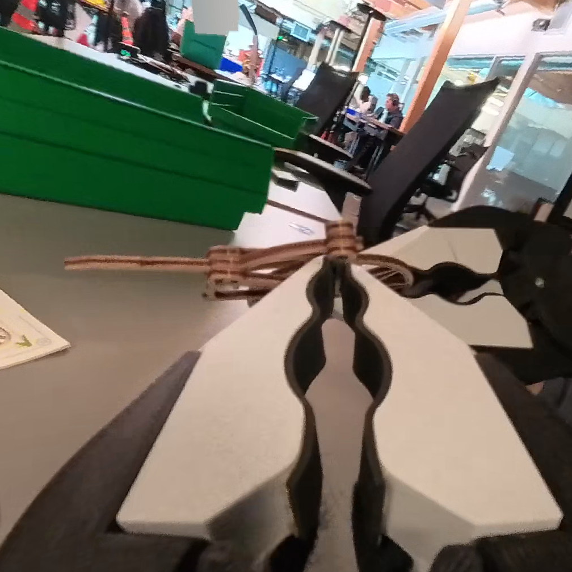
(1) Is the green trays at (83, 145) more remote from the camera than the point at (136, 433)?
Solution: yes
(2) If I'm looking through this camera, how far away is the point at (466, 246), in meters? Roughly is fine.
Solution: approximately 0.21 meters
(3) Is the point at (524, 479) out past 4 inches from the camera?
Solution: no
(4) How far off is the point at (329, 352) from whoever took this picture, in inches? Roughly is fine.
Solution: approximately 14 inches
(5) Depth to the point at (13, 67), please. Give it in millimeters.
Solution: approximately 368 millimeters
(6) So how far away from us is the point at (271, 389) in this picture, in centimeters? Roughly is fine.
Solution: approximately 9 centimeters
